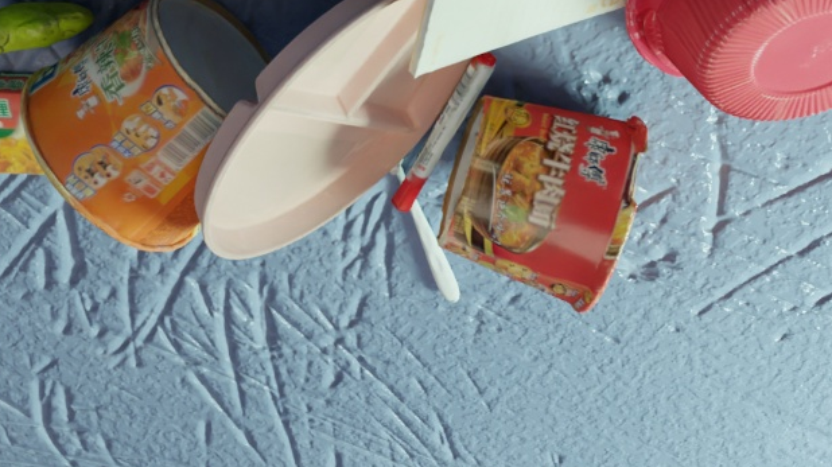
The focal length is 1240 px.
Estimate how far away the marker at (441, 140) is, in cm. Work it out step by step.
Opposite edges: (490, 53), (398, 211)
Real span across the line of sight ≈ 12.6 cm
Apparent span = sqrt((490 - 398)^2 + (211 - 53)^2) = 183 px
Distance from the camera = focal length * real span / apparent span = 1240 * 12.6 / 183 = 85.4 cm
